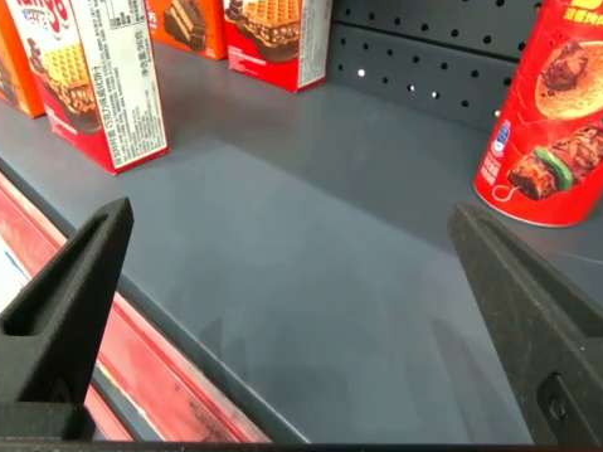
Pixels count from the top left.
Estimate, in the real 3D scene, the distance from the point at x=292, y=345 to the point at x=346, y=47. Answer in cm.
31.5 cm
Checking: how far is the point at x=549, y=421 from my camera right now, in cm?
8.4 cm
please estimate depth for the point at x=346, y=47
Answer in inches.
16.0 in
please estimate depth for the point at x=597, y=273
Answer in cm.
25.8 cm
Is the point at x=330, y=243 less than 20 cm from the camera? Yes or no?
no
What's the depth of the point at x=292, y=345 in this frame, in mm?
200 mm
